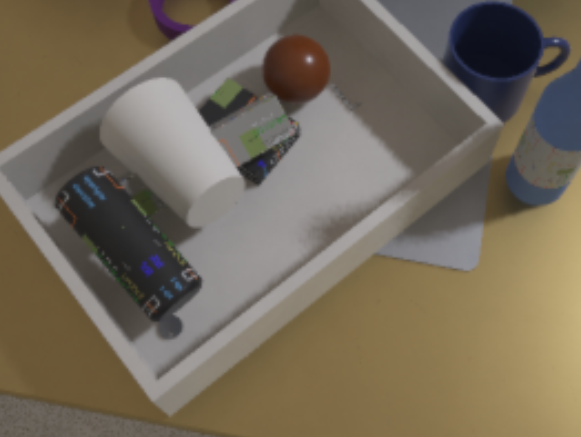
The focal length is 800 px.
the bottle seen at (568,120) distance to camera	618 mm
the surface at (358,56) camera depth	820 mm
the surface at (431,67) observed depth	728 mm
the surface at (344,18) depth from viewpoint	816 mm
